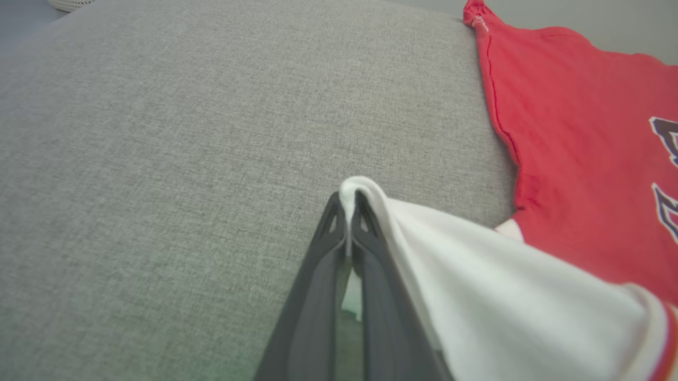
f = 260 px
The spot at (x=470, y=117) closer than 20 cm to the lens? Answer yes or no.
Yes.
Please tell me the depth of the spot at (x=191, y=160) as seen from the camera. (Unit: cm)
Around 12.3 cm.
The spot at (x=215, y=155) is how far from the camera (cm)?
Around 12.5 cm.
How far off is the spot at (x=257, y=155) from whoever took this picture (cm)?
Around 12.7 cm.
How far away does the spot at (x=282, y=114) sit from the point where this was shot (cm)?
Around 14.4 cm.
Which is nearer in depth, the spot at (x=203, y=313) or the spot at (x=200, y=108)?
The spot at (x=203, y=313).
